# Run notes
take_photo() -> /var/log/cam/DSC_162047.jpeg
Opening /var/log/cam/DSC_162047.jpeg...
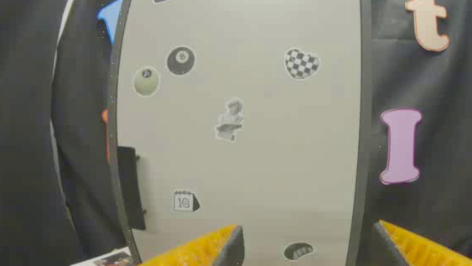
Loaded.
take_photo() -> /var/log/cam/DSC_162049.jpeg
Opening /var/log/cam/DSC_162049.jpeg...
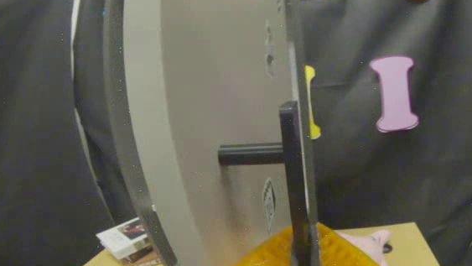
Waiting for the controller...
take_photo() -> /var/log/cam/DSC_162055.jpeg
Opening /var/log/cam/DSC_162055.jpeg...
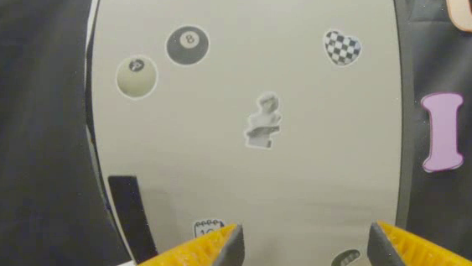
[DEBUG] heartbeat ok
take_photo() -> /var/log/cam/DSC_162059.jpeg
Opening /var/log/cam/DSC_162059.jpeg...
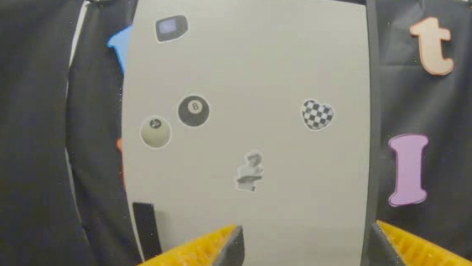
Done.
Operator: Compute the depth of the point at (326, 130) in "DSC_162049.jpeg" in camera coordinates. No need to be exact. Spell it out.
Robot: ninety-two centimetres
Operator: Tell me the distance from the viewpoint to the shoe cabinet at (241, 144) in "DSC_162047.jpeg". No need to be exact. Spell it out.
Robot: thirty-seven centimetres
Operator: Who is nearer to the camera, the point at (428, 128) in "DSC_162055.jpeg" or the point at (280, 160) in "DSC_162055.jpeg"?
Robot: the point at (280, 160) in "DSC_162055.jpeg"
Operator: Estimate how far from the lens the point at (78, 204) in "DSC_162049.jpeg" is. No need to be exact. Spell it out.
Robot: one hundred seven centimetres
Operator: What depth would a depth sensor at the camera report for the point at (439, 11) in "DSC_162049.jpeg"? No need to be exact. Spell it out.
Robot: seventy centimetres
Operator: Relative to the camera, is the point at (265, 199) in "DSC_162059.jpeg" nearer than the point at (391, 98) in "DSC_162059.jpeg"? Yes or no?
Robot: yes
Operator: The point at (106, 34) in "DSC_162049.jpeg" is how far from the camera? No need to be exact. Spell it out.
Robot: forty-eight centimetres
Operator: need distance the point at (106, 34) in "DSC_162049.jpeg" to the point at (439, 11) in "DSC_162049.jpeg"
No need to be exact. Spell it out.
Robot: one hundred five centimetres
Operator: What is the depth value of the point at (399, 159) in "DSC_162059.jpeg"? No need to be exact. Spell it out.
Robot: eighty-three centimetres
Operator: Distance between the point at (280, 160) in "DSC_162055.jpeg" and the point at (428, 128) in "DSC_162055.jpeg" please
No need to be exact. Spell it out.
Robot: seventy-one centimetres
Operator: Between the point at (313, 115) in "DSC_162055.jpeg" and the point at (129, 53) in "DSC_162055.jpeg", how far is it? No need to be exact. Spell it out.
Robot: twenty-one centimetres
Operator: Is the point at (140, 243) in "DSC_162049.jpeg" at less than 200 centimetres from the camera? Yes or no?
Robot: yes
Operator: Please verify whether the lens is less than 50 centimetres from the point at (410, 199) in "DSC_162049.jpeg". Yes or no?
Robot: no
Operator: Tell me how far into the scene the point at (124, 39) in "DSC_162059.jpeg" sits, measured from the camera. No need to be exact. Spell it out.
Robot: one hundred seven centimetres
